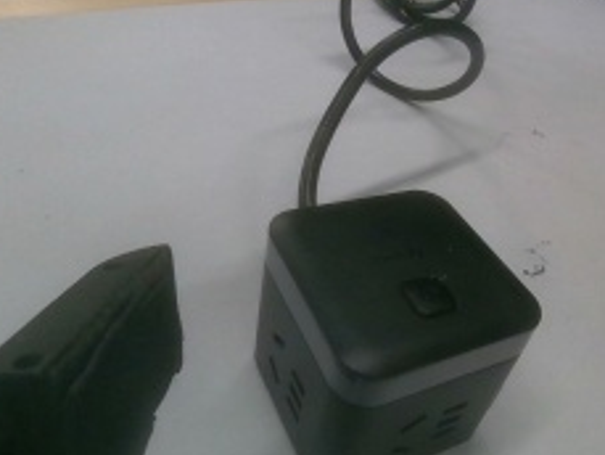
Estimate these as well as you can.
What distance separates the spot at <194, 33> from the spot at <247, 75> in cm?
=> About 5.9 centimeters, straight-line.
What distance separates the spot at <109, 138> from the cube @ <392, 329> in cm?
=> About 19.4 centimeters, straight-line.
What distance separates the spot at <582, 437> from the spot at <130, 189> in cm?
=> About 20.1 centimeters, straight-line.
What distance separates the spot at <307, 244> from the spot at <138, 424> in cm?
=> About 8.0 centimeters, straight-line.
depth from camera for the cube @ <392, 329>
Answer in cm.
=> About 13.3 centimeters.
